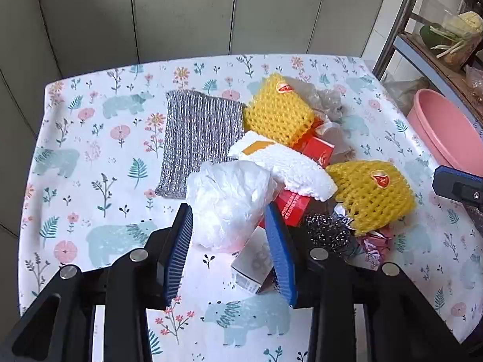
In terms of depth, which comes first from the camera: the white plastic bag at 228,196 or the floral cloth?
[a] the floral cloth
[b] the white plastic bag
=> b
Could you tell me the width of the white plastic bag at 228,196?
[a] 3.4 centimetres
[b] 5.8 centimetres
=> b
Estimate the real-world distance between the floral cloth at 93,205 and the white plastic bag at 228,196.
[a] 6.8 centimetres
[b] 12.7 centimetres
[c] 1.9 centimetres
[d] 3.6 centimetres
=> b
